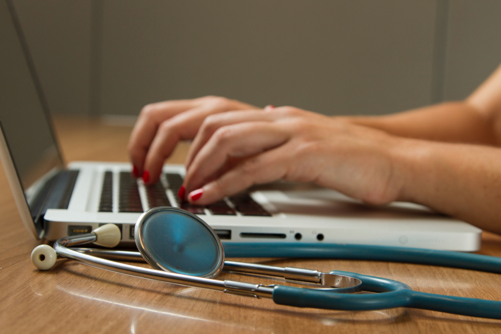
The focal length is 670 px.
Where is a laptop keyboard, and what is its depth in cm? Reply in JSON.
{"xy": [161, 198], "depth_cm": 41.7}
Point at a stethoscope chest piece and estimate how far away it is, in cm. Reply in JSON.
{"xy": [178, 242], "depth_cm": 29.2}
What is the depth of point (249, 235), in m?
0.338
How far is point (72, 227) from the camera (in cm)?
32.6
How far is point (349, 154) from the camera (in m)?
0.396
